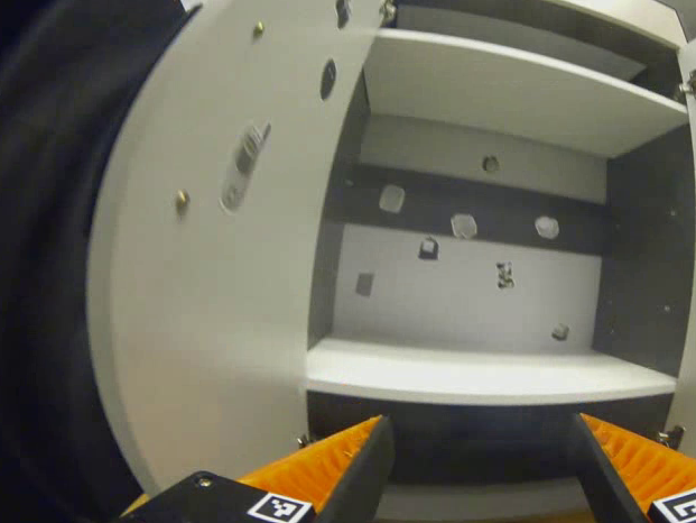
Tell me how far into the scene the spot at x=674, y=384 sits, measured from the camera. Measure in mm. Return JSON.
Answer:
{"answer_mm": 284}
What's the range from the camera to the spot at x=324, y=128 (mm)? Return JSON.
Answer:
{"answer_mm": 302}
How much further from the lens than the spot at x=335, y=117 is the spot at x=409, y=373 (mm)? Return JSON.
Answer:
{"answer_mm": 74}
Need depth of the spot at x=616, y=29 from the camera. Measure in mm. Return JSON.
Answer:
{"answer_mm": 326}
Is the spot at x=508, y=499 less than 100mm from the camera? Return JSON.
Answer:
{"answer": false}
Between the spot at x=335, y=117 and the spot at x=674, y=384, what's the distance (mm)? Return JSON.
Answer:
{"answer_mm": 534}
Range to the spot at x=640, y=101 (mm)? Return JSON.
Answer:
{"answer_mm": 320}
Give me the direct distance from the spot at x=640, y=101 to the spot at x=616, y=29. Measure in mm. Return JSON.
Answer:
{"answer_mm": 166}
